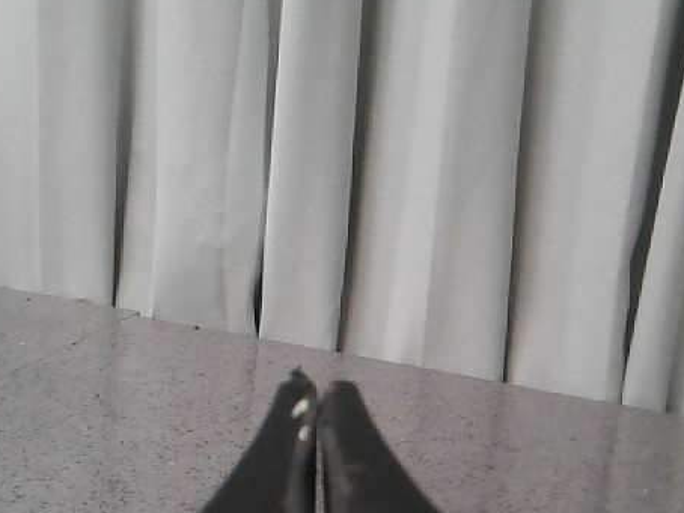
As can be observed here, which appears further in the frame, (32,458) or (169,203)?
(169,203)

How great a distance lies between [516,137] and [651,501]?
1.037 ft

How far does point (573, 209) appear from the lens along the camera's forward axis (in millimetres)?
655

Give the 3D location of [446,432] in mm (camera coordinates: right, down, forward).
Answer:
(79, 133, 565)

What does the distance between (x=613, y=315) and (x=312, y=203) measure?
0.287m

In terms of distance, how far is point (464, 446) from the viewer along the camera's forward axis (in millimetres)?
546

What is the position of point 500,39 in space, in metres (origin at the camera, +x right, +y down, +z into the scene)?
(0.138, -0.188, 0.640)

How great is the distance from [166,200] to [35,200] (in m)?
0.163

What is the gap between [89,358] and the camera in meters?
0.629

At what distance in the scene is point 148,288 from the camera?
0.765 m

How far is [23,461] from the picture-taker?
454 mm

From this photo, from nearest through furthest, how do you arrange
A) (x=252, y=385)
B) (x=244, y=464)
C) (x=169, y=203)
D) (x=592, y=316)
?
(x=244, y=464), (x=252, y=385), (x=592, y=316), (x=169, y=203)

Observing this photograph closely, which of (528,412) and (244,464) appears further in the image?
(528,412)

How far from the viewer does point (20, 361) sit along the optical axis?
605 millimetres

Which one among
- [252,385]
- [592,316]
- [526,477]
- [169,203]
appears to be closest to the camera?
[526,477]

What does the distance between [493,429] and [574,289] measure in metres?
0.162

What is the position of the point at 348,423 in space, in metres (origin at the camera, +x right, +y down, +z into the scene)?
(0.001, 0.022, 0.097)

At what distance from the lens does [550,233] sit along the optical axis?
0.667m

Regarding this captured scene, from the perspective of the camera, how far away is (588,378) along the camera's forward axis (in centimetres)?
67.3

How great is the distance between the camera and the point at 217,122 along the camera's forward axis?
2.291 feet

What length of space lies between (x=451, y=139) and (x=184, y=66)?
0.261 metres

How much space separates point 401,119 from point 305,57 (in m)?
0.105
